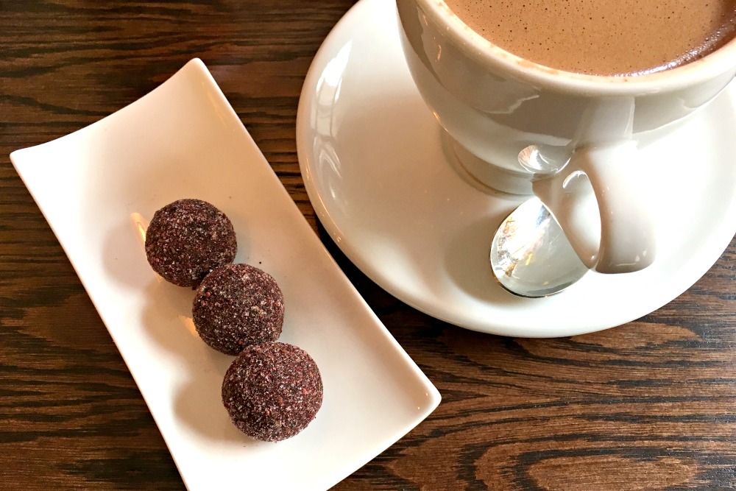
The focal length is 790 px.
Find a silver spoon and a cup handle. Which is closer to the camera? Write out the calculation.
Silver spoon: at (533, 253), depth ≈ 24.0 cm
Cup handle: at (611, 202), depth ≈ 18.0 cm
Comparison: 18.0 < 24.0
Closer: cup handle
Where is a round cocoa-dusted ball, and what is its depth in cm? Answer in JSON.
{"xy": [272, 391], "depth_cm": 22.4}
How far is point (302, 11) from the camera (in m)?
0.30
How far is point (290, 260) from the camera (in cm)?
25.4
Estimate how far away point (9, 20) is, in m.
0.30
